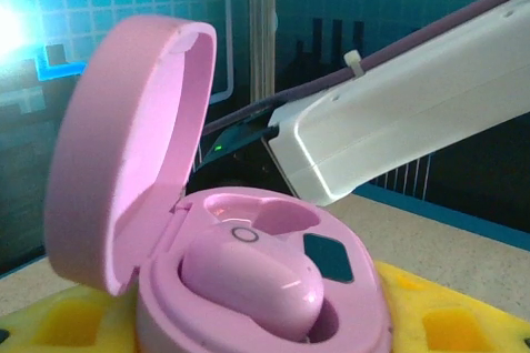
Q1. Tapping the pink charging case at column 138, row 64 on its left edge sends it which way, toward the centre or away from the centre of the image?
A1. Toward the centre

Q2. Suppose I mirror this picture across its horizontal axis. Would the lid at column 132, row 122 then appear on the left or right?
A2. Left

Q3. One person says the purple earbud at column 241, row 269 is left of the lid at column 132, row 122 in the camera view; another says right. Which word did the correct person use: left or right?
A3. Right

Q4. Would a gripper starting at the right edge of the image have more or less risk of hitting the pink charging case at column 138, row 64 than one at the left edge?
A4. Less

